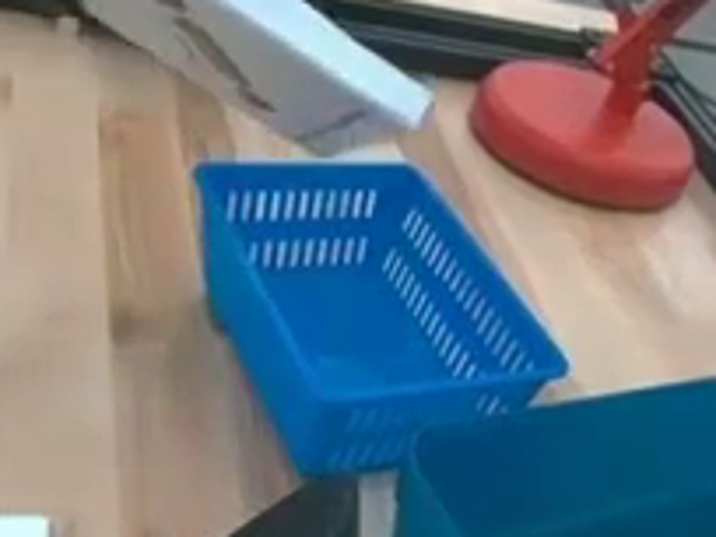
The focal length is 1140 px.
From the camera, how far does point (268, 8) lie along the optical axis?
337 millimetres

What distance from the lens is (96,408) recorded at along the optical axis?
453mm

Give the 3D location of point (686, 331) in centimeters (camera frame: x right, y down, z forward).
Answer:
(17.8, 3.4, 60.5)

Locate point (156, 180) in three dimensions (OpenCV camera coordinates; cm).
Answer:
(-10.1, -4.4, 59.4)

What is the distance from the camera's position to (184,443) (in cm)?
45.0

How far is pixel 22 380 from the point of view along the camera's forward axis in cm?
45.6

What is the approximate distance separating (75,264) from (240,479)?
142mm

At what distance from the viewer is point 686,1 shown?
2.312 ft

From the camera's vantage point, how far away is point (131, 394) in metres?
0.465

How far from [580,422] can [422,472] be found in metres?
0.069

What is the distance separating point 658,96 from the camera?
0.829m

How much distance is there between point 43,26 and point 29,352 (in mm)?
295

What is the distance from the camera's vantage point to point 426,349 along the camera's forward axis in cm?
53.3

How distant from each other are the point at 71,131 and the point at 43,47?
0.289ft

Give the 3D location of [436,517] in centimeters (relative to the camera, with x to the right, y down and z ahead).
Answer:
(2.6, 8.0, 36.3)

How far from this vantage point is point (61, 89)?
0.644 metres
